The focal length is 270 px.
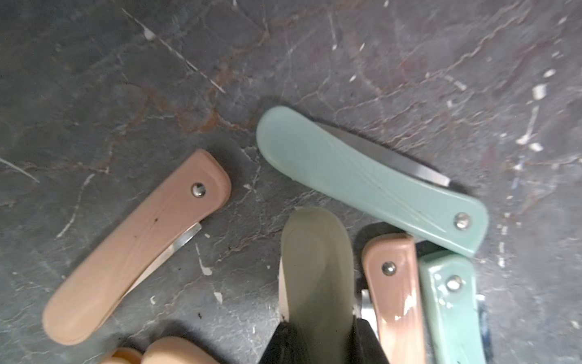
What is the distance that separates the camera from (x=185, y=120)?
11.9 cm

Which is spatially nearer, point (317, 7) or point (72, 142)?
point (317, 7)

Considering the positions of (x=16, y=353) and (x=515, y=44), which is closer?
(x=515, y=44)

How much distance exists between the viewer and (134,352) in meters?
0.131

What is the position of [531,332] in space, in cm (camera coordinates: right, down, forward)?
(10.8, 6.3, 10.9)

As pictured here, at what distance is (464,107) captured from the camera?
0.337ft

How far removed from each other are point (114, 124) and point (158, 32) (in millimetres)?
40

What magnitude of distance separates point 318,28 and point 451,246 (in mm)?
96

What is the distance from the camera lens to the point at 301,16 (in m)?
0.107

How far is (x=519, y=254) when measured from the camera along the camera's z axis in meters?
0.106

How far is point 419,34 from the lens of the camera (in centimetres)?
10.2

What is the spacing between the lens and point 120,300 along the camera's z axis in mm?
130

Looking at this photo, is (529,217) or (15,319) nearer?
(529,217)

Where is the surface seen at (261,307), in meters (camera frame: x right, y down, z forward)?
(-0.012, 0.053, 0.124)

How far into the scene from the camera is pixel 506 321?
11.0cm

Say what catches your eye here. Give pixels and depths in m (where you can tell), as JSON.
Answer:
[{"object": "olive-green knife", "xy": [315, 272]}, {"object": "pink knife", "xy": [395, 302], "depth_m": 0.108}]

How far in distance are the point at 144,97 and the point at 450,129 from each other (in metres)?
0.126

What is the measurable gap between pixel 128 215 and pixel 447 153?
13.8cm
